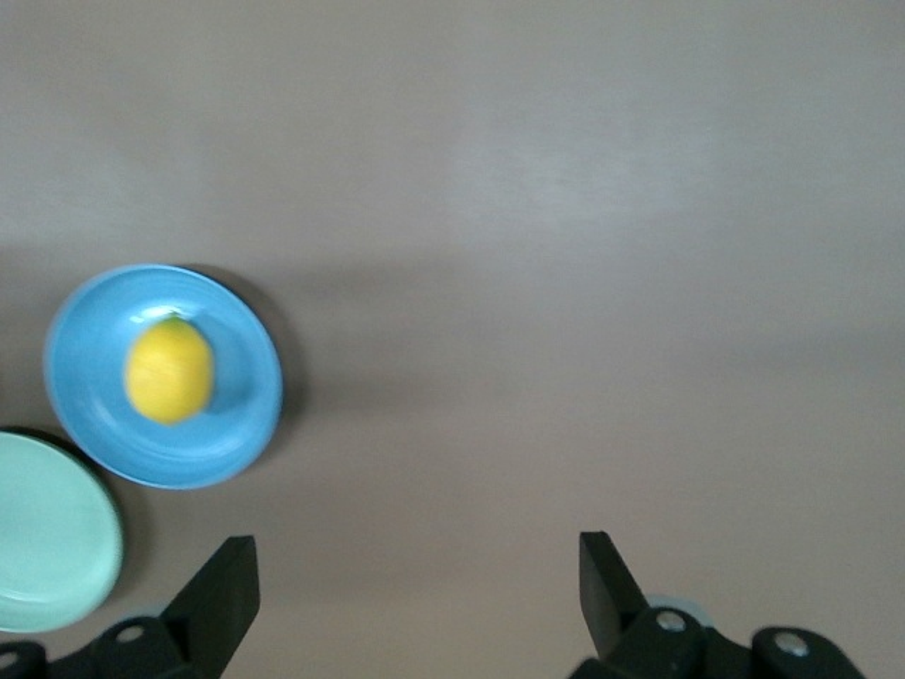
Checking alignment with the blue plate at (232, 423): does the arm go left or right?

My answer: left.

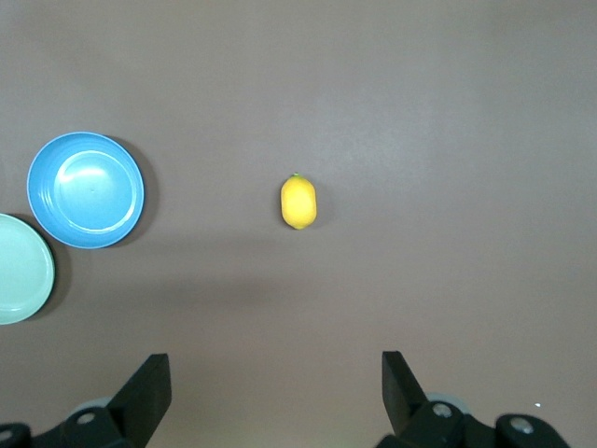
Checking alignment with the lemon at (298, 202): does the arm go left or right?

My answer: right.

